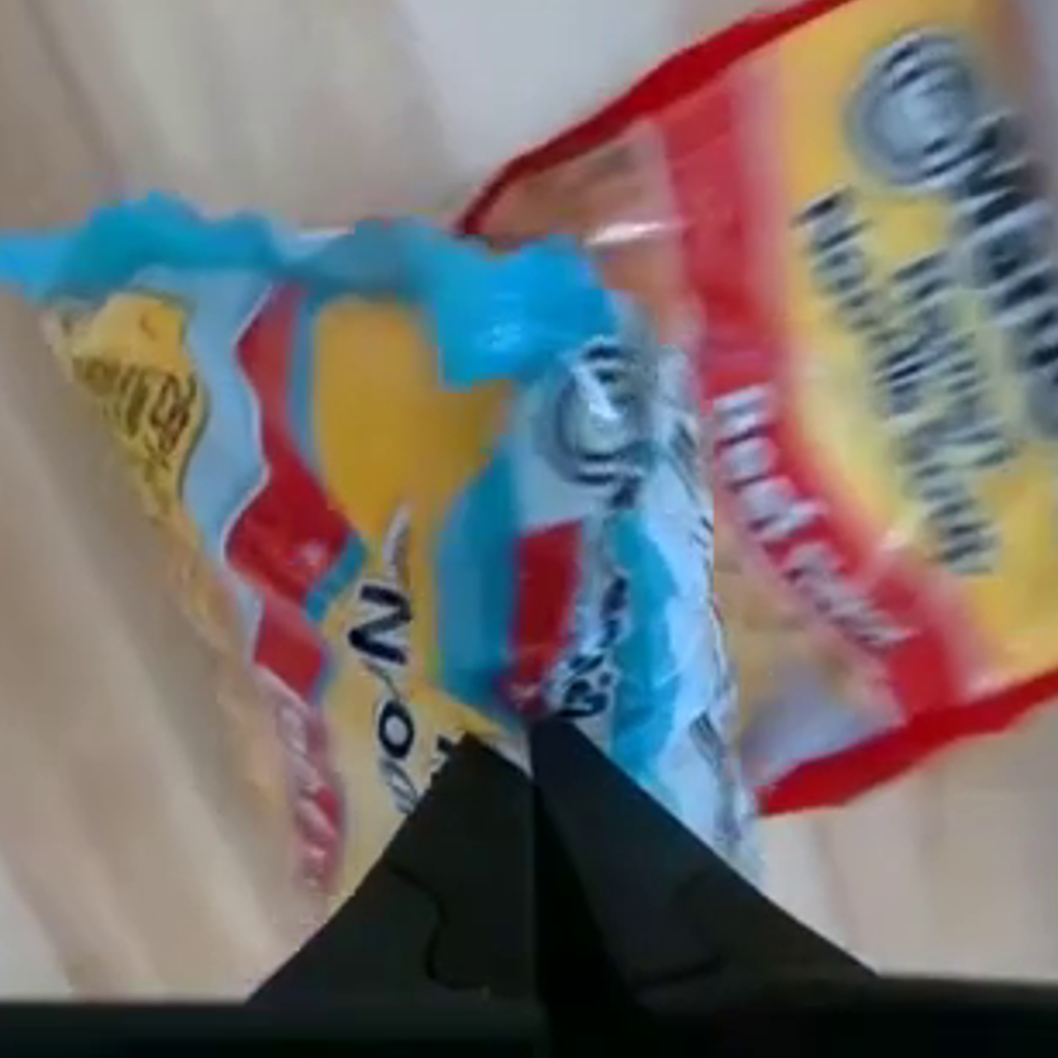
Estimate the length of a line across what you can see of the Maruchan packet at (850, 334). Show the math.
Real span ≈ 12.3 cm
Endpoints: (703, 45), (1038, 702)
Span in pixels = √((1038 - 703)² + (702 - 45)²) = 737 px
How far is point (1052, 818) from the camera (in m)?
0.236
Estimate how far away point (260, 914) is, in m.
0.234
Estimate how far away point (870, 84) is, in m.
0.165
